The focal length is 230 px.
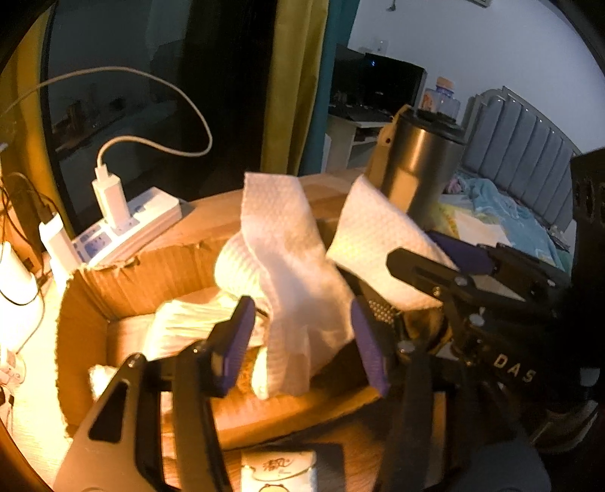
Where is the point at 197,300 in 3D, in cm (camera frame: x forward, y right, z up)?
(16.7, -8.1, -4.4)

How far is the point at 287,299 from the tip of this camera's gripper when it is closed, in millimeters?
10

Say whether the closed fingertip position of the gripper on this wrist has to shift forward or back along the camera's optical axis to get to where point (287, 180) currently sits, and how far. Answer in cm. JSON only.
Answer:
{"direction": "forward", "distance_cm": 2.6}

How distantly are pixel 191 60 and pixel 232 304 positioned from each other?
0.747m

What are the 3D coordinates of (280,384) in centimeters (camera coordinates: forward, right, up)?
(11.0, -1.1, -7.6)

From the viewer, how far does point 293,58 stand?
55.8 centimetres

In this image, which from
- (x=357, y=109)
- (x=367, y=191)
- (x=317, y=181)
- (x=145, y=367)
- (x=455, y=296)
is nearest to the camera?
(x=145, y=367)

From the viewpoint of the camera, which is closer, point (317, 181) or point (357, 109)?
point (317, 181)

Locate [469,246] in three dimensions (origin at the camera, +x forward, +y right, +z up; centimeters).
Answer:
(12.8, 11.6, -0.1)

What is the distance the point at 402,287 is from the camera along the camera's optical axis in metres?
0.133

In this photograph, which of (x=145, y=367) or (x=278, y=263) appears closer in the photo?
(x=145, y=367)

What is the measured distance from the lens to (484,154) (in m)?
1.327

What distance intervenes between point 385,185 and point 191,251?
0.234 meters

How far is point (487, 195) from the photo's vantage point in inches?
44.48

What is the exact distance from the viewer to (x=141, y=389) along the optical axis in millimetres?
52

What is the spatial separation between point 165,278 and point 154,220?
11.9 centimetres

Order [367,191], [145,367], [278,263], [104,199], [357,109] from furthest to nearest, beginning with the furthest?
[357,109], [104,199], [278,263], [367,191], [145,367]

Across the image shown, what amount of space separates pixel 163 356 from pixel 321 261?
0.425ft

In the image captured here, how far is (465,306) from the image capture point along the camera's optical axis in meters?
0.080

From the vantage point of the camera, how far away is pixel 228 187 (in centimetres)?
89.1

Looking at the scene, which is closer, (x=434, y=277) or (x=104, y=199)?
(x=434, y=277)

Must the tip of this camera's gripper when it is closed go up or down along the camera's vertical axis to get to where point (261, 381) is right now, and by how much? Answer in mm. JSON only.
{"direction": "down", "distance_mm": 42}

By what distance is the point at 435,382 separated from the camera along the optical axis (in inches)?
2.39

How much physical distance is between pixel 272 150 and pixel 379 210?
2.352ft

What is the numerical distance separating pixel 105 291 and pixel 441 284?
232mm

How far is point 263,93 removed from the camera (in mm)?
644

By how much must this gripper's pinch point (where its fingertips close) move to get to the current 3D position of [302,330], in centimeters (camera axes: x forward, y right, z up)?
(0.0, 0.1, -1.6)
